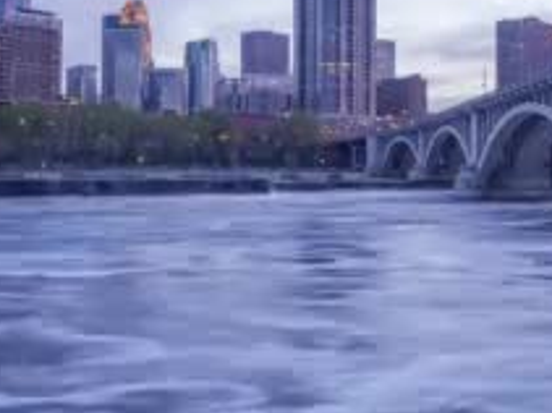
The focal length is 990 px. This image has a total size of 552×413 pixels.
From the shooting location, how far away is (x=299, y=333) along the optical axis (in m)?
19.4

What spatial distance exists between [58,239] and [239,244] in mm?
9306

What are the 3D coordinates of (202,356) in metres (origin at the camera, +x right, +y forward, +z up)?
(-1.23, 17.02, -2.56)

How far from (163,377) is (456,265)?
20.2 m

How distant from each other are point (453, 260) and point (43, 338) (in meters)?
20.0

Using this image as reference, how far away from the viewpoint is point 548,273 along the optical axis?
31014 mm

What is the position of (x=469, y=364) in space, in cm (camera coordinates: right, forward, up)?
(320, 1622, -261)

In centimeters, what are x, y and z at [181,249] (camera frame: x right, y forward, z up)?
(-380, 4079, -176)

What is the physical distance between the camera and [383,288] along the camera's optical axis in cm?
2721

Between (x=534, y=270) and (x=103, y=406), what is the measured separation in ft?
70.2

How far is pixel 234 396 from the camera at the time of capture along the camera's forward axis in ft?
45.7

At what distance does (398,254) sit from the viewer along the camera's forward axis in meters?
38.2

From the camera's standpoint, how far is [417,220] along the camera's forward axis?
206 ft

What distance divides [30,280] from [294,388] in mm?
16682

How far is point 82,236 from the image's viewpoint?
49.0 metres

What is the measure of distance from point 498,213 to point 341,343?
190ft

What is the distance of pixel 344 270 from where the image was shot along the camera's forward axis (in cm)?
3232

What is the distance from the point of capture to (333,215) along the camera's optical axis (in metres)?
70.2
